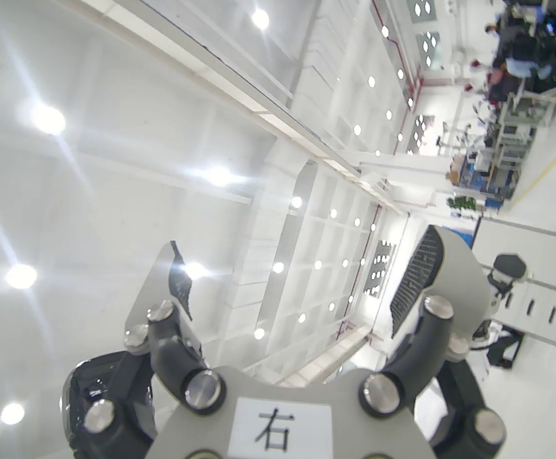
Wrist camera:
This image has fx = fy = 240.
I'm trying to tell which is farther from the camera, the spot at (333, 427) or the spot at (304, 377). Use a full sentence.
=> Of the spot at (333, 427) and the spot at (304, 377), the one with the larger depth is the spot at (304, 377).
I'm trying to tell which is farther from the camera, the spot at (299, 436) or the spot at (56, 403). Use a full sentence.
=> Of the spot at (299, 436) and the spot at (56, 403), the one with the larger depth is the spot at (56, 403).
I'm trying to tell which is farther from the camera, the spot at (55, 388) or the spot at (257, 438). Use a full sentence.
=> Of the spot at (55, 388) and the spot at (257, 438), the one with the larger depth is the spot at (55, 388).
